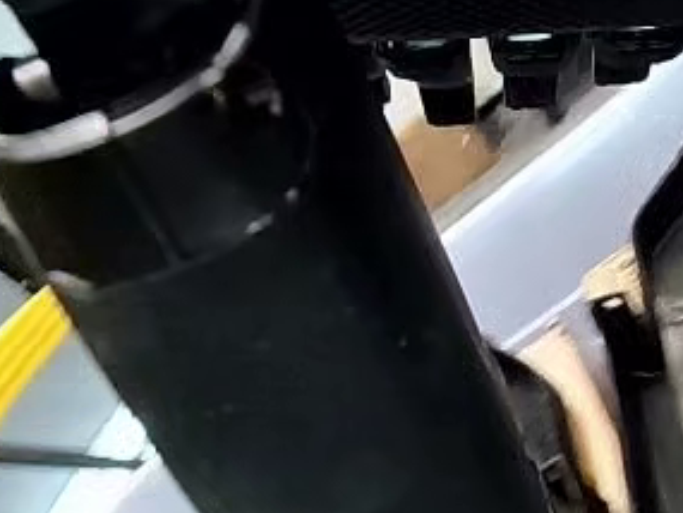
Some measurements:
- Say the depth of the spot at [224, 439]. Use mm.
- 65 mm.
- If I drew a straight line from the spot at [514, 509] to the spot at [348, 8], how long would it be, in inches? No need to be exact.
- About 2 in.
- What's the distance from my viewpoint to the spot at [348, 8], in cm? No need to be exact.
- Roughly 7 cm.
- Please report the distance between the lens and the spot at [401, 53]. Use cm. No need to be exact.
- 10 cm, roughly.
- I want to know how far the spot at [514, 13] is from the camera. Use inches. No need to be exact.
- Roughly 3 in from the viewpoint.
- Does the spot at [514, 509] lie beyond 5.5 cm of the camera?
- yes
